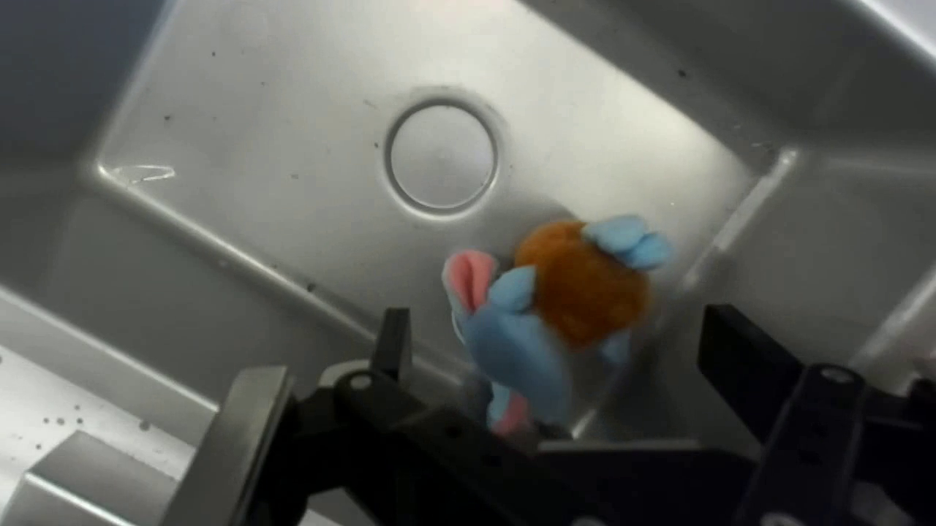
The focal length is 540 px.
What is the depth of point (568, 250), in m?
0.173
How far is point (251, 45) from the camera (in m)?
0.187
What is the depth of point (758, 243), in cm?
18.6
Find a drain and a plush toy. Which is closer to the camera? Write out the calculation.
Drain: pixel (443, 158), depth ≈ 19.6 cm
Plush toy: pixel (564, 305), depth ≈ 17.5 cm
Depths: 17.5 < 19.6
Closer: plush toy
